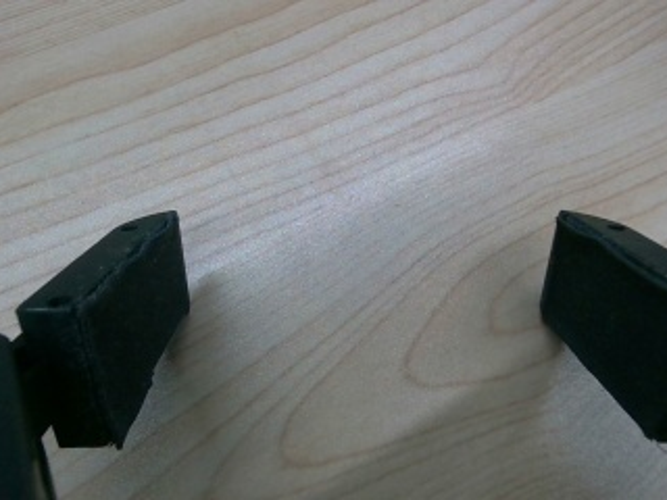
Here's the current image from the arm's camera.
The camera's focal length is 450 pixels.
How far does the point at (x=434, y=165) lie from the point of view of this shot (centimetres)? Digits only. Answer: 11.9
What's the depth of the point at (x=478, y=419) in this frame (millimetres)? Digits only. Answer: 94
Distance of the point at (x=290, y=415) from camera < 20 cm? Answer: yep
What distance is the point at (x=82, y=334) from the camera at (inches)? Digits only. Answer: 2.4
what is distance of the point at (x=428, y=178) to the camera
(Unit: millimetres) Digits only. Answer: 117
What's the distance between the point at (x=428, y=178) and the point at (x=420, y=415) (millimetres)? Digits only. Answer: 58
